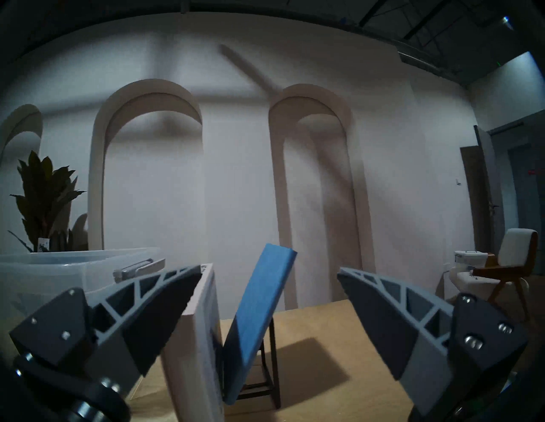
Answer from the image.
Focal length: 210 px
The point at (446,232) vs the point at (390,204), which is nearer the lens?
The point at (390,204) is nearer.

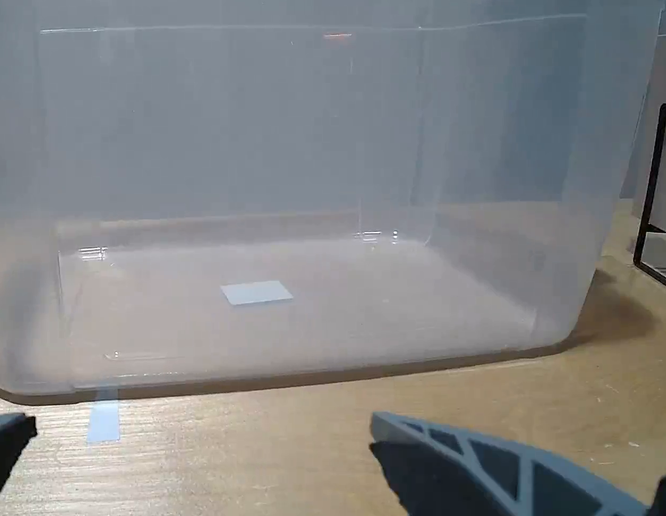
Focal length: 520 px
The point at (546,234) vs the point at (188,69), which is nearer the lens?
The point at (188,69) is nearer.

